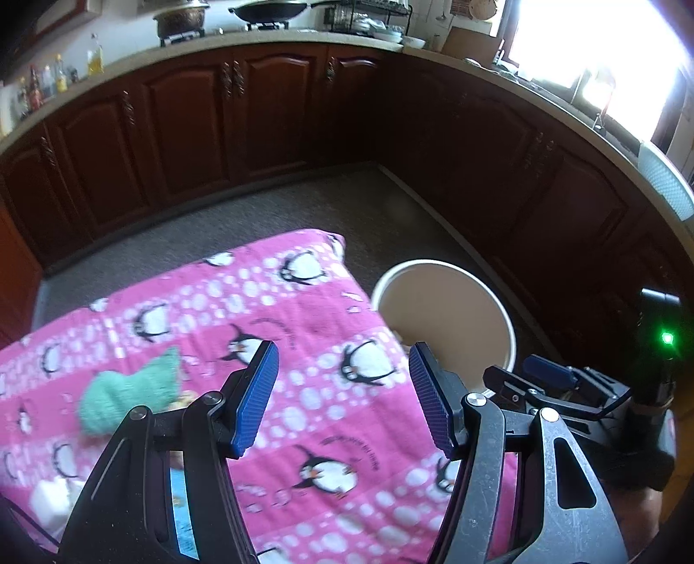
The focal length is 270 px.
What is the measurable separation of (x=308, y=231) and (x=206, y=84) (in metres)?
0.887

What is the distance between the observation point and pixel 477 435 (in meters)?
0.060

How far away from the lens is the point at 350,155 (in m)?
1.366

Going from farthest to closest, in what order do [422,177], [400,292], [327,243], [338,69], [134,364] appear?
[422,177] → [338,69] → [400,292] → [327,243] → [134,364]

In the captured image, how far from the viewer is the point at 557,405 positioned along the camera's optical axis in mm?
113

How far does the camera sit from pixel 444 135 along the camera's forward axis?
100.1cm

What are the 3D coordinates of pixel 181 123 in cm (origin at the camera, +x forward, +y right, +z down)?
(76.4, -63.6, -62.8)

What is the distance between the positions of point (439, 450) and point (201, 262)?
0.341m

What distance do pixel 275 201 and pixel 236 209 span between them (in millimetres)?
198

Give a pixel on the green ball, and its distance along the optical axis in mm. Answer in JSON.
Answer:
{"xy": [130, 391], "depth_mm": 165}

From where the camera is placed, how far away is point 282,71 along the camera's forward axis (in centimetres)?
81.3

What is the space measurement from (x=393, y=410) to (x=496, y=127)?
3.418ft

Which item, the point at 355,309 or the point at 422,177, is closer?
the point at 355,309

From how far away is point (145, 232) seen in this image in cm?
100.7

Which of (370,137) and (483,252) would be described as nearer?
(483,252)

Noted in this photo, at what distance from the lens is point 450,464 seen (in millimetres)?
186

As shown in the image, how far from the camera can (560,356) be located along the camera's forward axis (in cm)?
82.2

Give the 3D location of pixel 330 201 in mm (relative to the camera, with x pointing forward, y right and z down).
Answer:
(1282, -65, -408)
